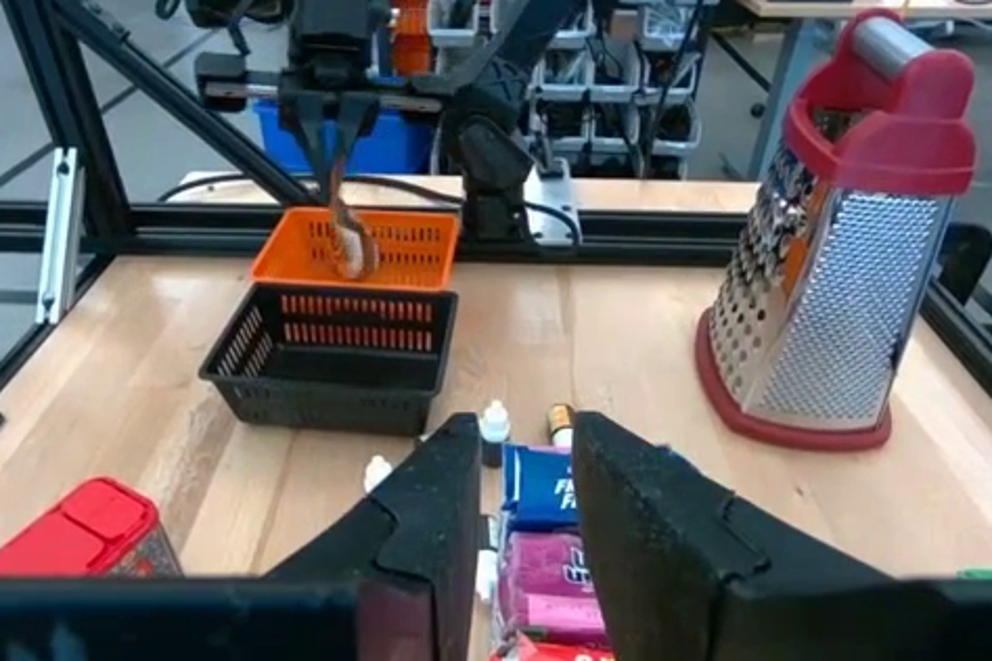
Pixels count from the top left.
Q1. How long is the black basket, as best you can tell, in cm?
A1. roughly 16.7 centimeters

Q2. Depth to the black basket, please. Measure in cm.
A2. roughly 51.9 centimeters

